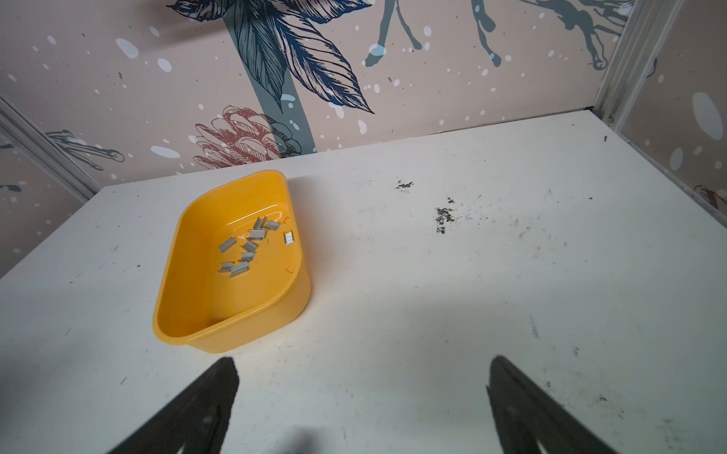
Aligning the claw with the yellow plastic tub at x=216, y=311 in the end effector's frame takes 18.6 centimetres left and 15.6 centimetres down.
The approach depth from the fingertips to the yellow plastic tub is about 18.7 centimetres.
